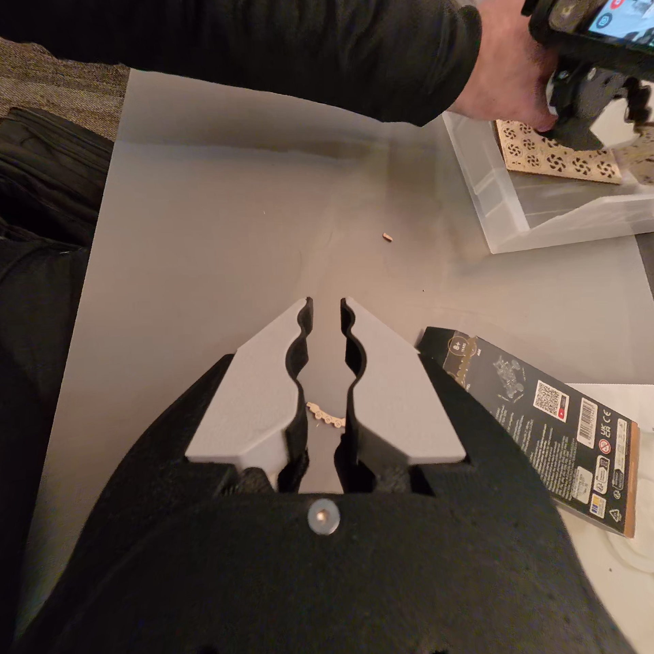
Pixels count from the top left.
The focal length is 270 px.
distance camera the black sleeve at (247, 46)
183 mm
How much greater is the camera distance to the patterned sheet at (552, 159) than to the black printed box at (538, 424)?
103 mm
Tell me how far into the scene the bin at (502, 212) sits, measured from the camera.
248 mm
Camera-to-pixel (71, 68) range?
995 mm
Could you estimate how far the grey table at (212, 212) is from the camera?
245 mm
Estimate depth: the tiny wooden scrap at (388, 237).
269 mm
Compared with pixel (226, 331), is pixel (224, 159) closer to the camera? (Y/N)
N
